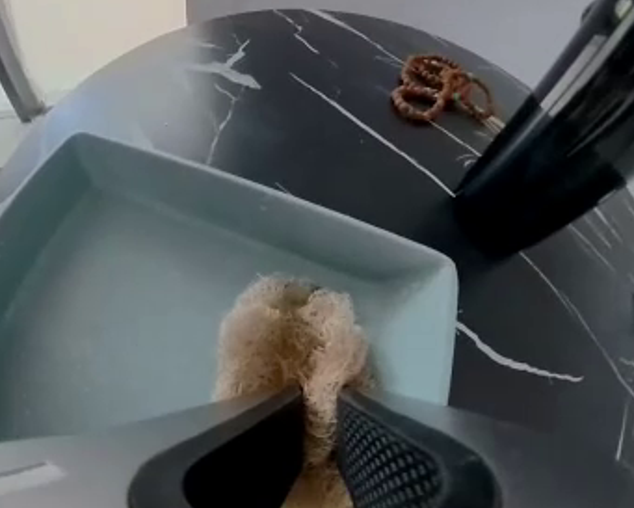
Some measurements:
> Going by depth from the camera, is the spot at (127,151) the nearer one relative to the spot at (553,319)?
yes
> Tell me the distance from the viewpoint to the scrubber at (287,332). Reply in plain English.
By my estimate, the scrubber at (287,332) is 114 millimeters from the camera.
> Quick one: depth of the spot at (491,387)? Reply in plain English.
The z-distance from the camera to the spot at (491,387) is 136 millimeters.
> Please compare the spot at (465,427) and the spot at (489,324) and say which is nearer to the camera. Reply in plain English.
Between the spot at (465,427) and the spot at (489,324), the one that comes first in depth is the spot at (465,427).
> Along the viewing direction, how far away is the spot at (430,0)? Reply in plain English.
From the lens, the spot at (430,0) is about 463 millimeters away.
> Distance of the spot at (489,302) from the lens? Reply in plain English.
The distance from the camera to the spot at (489,302) is 161 millimeters.
